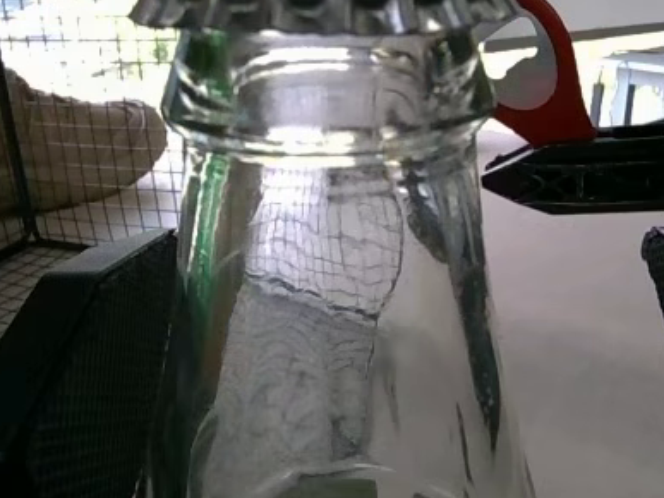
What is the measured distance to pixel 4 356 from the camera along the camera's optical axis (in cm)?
6.5

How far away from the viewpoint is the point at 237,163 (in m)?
0.076

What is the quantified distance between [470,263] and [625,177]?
167 millimetres

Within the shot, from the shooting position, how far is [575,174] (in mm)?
233

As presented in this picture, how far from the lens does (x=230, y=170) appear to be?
0.076m

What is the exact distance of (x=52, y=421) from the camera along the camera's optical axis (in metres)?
0.062

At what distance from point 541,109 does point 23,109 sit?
1.159 ft

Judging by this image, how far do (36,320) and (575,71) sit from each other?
20.7cm

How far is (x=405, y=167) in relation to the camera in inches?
3.08

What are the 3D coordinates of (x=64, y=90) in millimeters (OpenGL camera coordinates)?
(-186, 111, -471)

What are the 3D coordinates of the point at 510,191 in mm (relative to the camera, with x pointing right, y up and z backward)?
(66, 22, -249)

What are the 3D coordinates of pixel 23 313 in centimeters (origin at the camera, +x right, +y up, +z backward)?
(-3.2, -0.6, -7.1)

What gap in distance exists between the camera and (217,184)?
7.6 cm

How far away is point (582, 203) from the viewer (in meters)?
0.235

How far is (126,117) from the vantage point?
1.696ft
